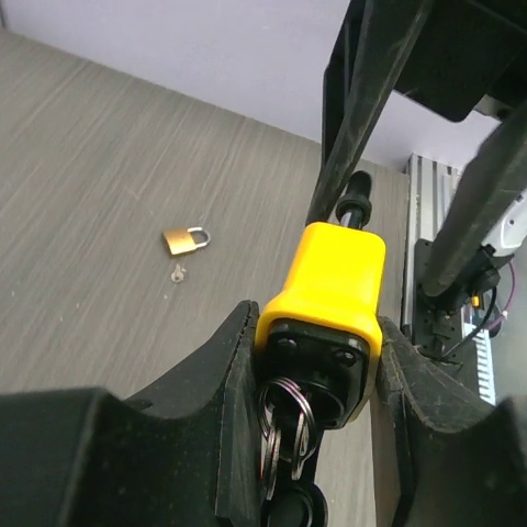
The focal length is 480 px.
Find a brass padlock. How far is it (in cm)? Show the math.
Position in the image: (179, 236)
Edges: (167, 243), (209, 235)
Apparent size = √((209 − 167)² + (243 − 235)²) = 43 px
True size ≈ 5.5 cm
Depth = focal length × true size / apparent size = 480 × 5.5 / 43 = 61.4 cm
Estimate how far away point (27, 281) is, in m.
0.510
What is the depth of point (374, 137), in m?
0.833
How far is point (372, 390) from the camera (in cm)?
11.7
